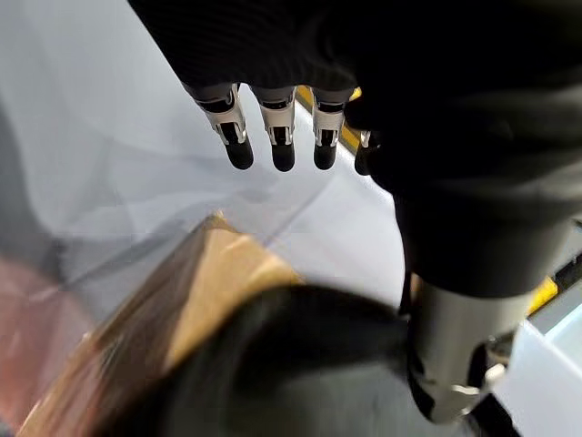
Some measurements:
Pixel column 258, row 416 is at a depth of 8.9 centimetres.
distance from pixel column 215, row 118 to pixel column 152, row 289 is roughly 10.5 centimetres
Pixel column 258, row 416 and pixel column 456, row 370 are 5.9 centimetres apart.
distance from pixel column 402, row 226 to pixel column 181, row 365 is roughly 9.3 centimetres
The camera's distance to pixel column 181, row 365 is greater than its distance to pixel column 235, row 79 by 2.2 centimetres.
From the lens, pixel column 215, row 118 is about 13.6 centimetres away.
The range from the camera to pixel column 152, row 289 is 17.0 centimetres.
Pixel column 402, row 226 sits 6.7 centimetres from the camera.
